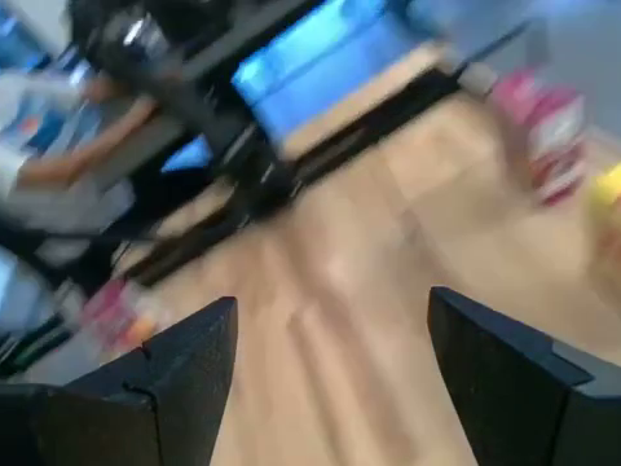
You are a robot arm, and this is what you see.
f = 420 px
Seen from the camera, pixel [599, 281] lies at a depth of 354 millimeters.
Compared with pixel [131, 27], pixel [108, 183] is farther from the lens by 649 millimeters.
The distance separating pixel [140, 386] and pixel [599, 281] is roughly 397 millimeters.
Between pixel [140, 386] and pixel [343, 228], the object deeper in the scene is pixel [343, 228].
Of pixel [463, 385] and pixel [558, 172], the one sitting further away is pixel [558, 172].
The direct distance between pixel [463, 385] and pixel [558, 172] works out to 392 millimeters.
